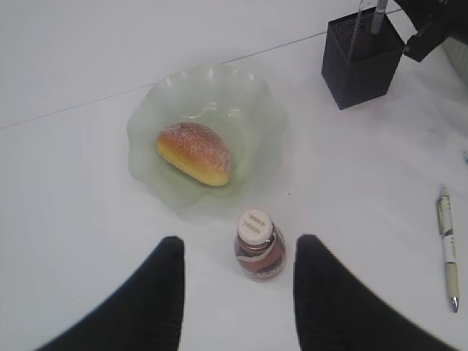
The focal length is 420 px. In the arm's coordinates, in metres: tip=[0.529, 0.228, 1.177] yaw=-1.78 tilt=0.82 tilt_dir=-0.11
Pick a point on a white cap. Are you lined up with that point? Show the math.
White cap: at (254, 224)
Spot straight below the gripper: (271, 336)
Error right in the image: about -0.009 m
Error up in the image: about 0.086 m
Image right, in the arm's axes = (cos(yaw), sin(yaw)) = (cos(-1.78), sin(-1.78)) = (-0.208, -0.978)
Image up, in the arm's axes = (-sin(yaw), cos(yaw)) = (0.978, -0.208)
Move = error right * image right + error up * image up = -0.009 * (-0.208, -0.978) + 0.086 * (0.978, -0.208) = (0.086, -0.009) m
New position = tip + move = (0.529, 0.228) + (0.086, -0.009) = (0.615, 0.219) m
Distance to move = sqrt(0.086^2 + (-0.009)^2) = 0.086 m
Lined up (within 0.02 m)? 0.086 >= 0.02, so no
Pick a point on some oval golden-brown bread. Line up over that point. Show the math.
Oval golden-brown bread: at (189, 145)
Spot straight below the gripper: (271, 336)
Error right in the image: about -0.096 m
Error up in the image: about 0.221 m
Image right, in the arm's axes = (cos(yaw), sin(yaw)) = (cos(-1.78), sin(-1.78)) = (-0.208, -0.978)
Image up, in the arm's axes = (-sin(yaw), cos(yaw)) = (0.978, -0.208)
Move = error right * image right + error up * image up = -0.096 * (-0.208, -0.978) + 0.221 * (0.978, -0.208) = (0.236, 0.048) m
New position = tip + move = (0.529, 0.228) + (0.236, 0.048) = (0.765, 0.276) m
Distance to move = sqrt(0.236^2 + 0.048^2) = 0.241 m
Lined up already (within 0.02 m)? 0.241 >= 0.02, so no
